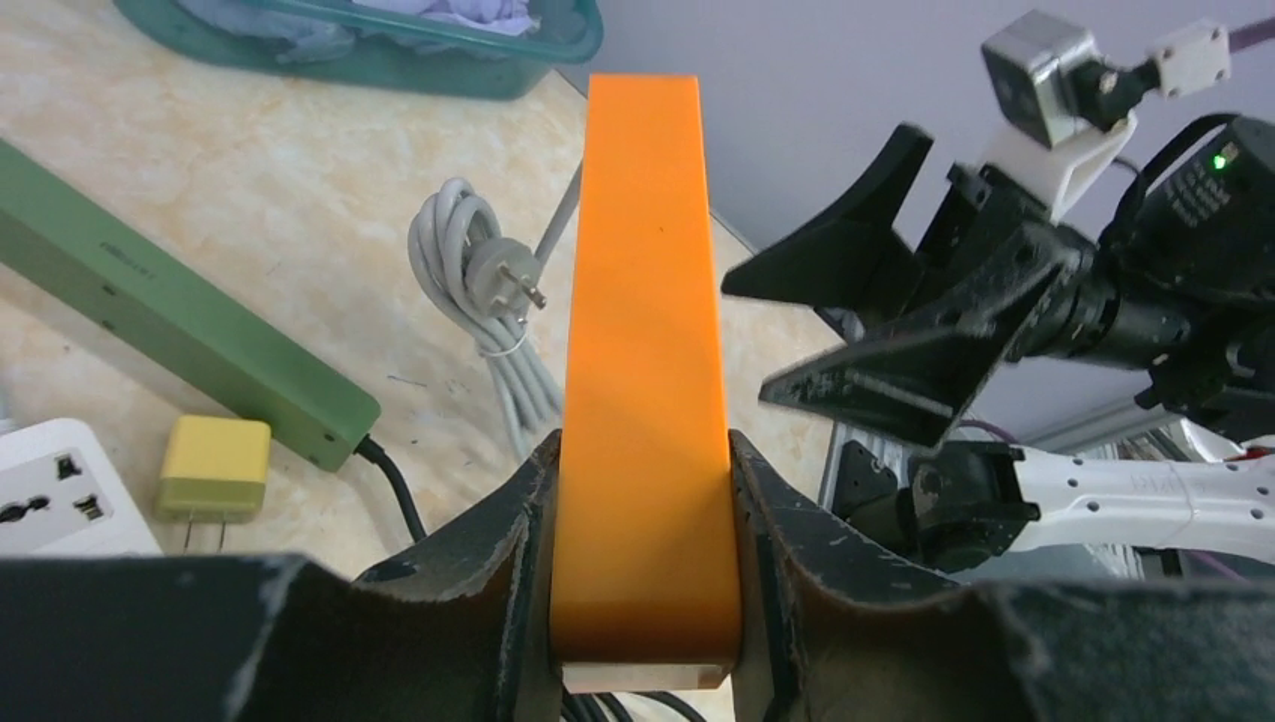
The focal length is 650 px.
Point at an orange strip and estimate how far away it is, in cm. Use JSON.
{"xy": [644, 609], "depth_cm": 10.2}
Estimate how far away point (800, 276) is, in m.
0.34
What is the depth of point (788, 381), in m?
0.27
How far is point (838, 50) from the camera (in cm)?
60.9
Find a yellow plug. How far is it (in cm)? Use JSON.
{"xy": [218, 447], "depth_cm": 29.7}
